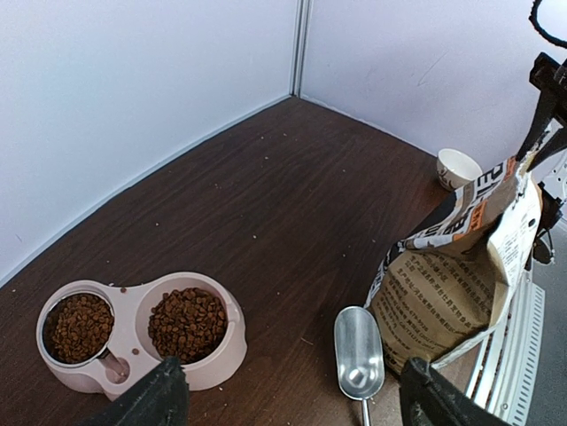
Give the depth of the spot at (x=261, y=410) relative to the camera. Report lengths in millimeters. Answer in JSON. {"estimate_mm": 313}
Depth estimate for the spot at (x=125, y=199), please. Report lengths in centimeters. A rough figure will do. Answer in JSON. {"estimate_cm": 53}
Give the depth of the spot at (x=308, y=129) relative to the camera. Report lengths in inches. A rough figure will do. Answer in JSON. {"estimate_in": 30}
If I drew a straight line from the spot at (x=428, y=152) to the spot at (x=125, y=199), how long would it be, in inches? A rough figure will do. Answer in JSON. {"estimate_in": 31}
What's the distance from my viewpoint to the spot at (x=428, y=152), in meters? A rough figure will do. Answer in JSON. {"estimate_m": 0.79}
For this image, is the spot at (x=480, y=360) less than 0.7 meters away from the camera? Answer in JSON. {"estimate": true}
